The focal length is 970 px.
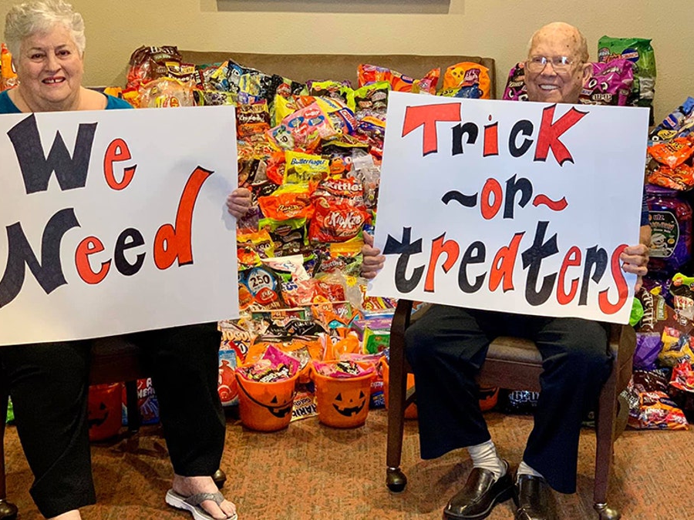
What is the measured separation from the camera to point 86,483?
186 cm

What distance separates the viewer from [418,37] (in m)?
4.05

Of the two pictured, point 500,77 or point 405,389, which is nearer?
point 405,389

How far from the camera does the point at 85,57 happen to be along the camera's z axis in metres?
4.04

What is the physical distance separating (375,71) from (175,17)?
2.90 feet

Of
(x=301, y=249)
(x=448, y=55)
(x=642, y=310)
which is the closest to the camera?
(x=642, y=310)

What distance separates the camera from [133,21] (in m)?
4.03

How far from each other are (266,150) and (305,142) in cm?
14

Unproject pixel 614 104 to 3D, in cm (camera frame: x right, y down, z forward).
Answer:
(100, -58, 361)

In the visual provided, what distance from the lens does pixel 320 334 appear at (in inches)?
108

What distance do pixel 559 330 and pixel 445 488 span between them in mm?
473

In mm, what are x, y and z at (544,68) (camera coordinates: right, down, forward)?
(431, -420, 2111)

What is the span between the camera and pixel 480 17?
159 inches

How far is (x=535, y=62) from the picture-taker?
213 cm

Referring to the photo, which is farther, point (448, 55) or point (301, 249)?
point (448, 55)

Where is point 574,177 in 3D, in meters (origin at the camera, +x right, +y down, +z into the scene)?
(0.46, -0.17, 1.94)

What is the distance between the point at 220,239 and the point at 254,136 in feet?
5.36

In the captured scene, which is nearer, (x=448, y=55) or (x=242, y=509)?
(x=242, y=509)

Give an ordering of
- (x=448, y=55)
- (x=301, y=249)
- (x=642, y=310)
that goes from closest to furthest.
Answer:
(x=642, y=310) → (x=301, y=249) → (x=448, y=55)

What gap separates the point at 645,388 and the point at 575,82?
3.02ft

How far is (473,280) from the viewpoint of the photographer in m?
1.99

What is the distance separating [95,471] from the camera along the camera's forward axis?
2241 millimetres

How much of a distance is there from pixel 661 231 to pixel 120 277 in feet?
6.27
